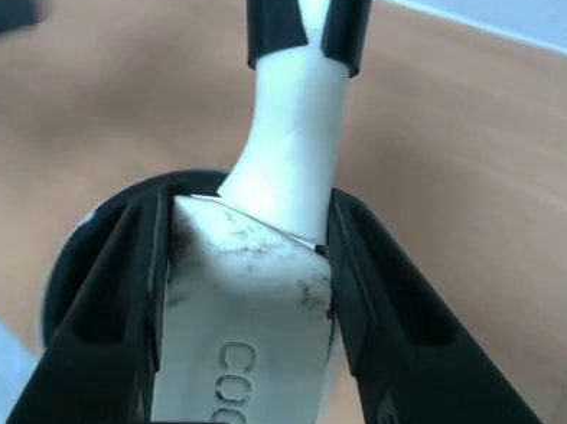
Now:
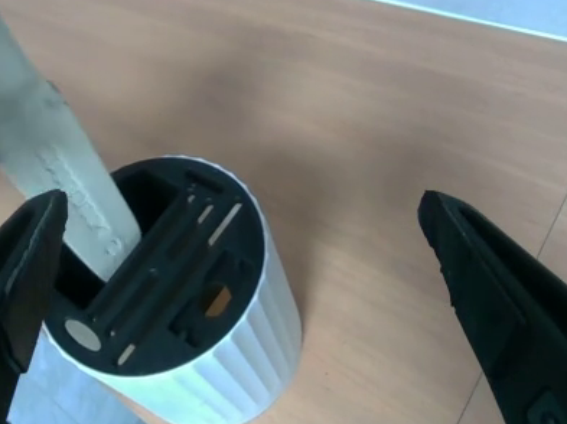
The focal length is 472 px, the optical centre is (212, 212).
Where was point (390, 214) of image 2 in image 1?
[434, 247]
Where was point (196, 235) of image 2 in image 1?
hidden
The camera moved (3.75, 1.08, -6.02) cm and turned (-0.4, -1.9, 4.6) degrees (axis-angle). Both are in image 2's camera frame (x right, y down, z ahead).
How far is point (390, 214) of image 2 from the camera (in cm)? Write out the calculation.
Same point in image 1: (434, 247)
Lens distortion: small
Corrected for the turn = (434, 247) rotated by (0.4, 1.9, -4.6) degrees = (455, 225)
Disparity in x = 455 - 390 = 65 px
Pixels from centre = 455 - 212 = 243 px
Depth = (focal length * move right - pixels from centre * move ahead) / disparity = (472 * 3.75 - 243 * (-6.02)) / 65 = (1770 - (-1462.86)) / 65 = 3232.86 / 65 = 49.7 cm
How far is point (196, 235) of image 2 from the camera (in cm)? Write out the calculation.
Same point in image 1: hidden, so can't triangulate
Estimated depth ≈ 29.4 cm
